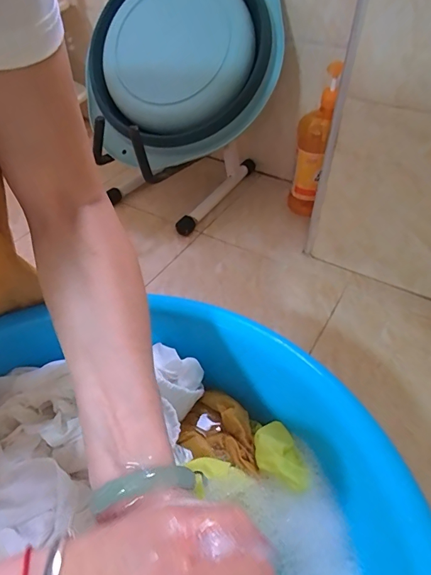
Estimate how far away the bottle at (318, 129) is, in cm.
74.4
